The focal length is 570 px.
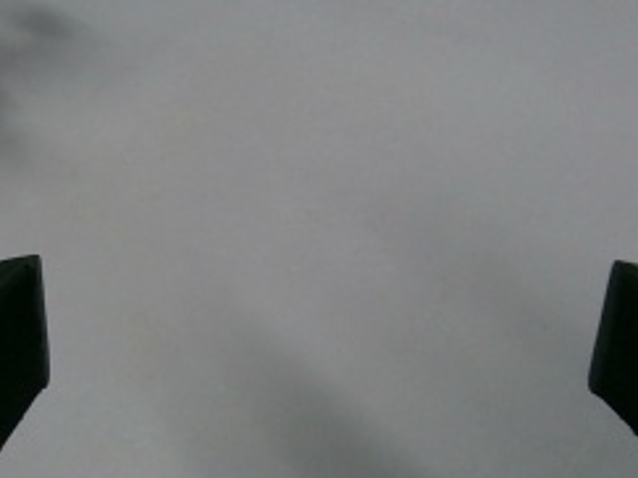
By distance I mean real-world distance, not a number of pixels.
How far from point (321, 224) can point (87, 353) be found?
96mm

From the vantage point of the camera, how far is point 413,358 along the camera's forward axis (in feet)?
0.566

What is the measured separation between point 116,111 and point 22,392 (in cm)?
22.8

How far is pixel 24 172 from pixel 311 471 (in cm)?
20.5

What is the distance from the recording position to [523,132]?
0.215m

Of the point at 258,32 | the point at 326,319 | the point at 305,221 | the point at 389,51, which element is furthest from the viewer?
the point at 258,32

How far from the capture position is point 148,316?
0.202 m

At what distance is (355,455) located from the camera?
160 millimetres

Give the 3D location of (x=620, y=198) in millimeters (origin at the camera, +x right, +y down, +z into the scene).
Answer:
(95, -13, 191)

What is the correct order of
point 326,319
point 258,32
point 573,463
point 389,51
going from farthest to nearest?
1. point 258,32
2. point 389,51
3. point 326,319
4. point 573,463

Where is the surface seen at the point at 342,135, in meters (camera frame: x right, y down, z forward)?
(0.009, -0.042, 0.235)

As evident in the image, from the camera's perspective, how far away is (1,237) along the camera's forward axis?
24.4cm

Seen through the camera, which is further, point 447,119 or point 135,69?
point 135,69

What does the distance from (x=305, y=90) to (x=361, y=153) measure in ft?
0.166

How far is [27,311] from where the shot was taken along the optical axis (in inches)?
3.16

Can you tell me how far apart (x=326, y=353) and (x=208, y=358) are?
0.130ft

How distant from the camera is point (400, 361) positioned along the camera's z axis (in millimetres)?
173

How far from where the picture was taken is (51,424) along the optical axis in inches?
7.23

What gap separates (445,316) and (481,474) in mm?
46

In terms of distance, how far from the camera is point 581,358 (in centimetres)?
16.3

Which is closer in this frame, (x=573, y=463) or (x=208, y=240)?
(x=573, y=463)

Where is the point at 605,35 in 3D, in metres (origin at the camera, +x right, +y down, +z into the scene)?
(0.112, -0.081, 0.236)
